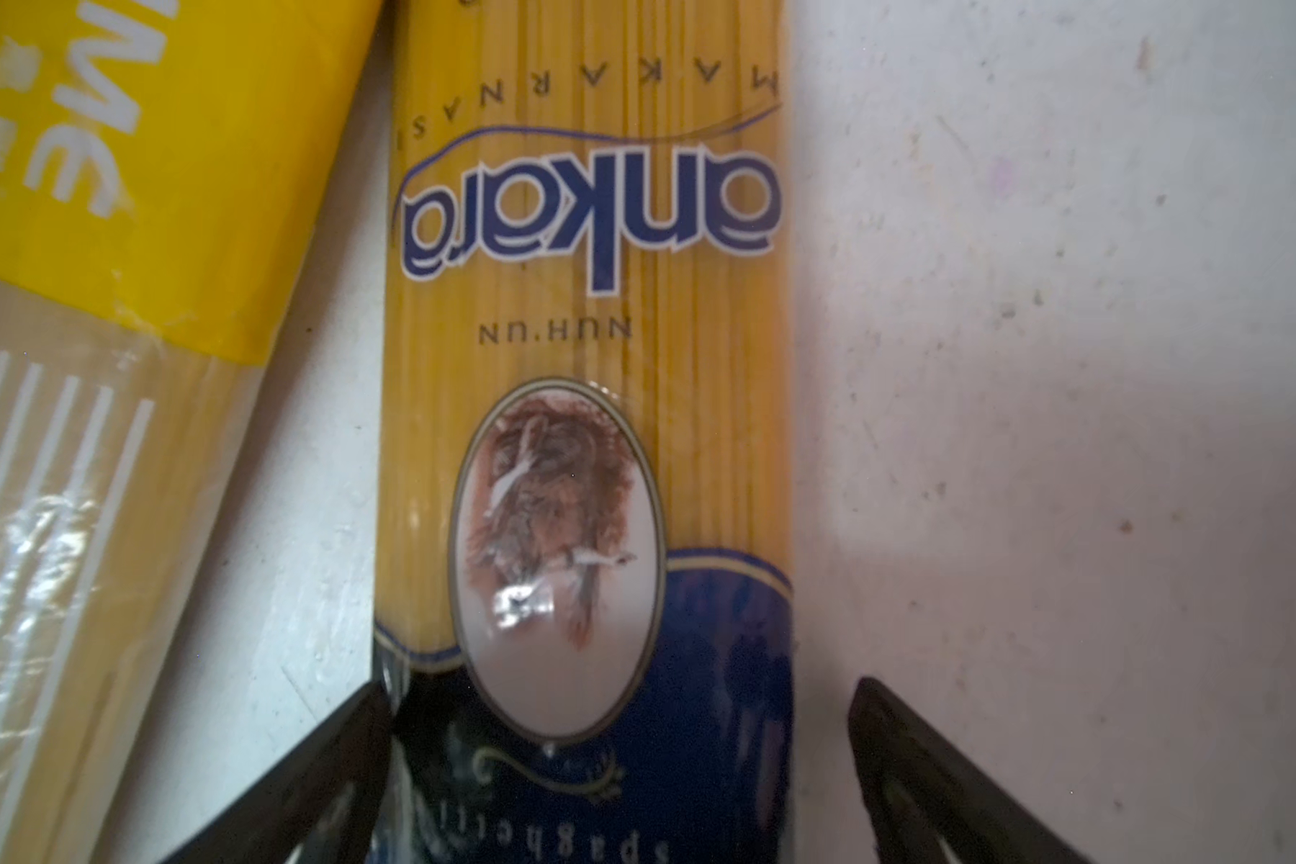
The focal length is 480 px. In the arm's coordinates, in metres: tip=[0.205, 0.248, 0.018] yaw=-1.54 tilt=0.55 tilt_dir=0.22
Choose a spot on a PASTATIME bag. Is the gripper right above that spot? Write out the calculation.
PASTATIME bag: pixel (137, 187)
Spot straight below the gripper: (621, 708)
Offset right in the image: about -0.084 m
Offset up in the image: about 0.091 m
Image right, in the arm's axes = (cos(yaw), sin(yaw)) = (cos(-1.54), sin(-1.54)) = (0.031, -1.000)
Image up, in the arm's axes = (-sin(yaw), cos(yaw)) = (1.000, 0.031)
Move = offset right * image right + offset up * image up = -0.084 * (0.031, -1.000) + 0.091 * (1.000, 0.031) = (0.088, 0.087) m
Target = tip + move = (0.205, 0.248) + (0.088, 0.087) = (0.293, 0.335) m
Distance to move = sqrt(0.088^2 + 0.087^2) = 0.124 m
Lined up (within 0.02 m)? 0.124 >= 0.02, so no
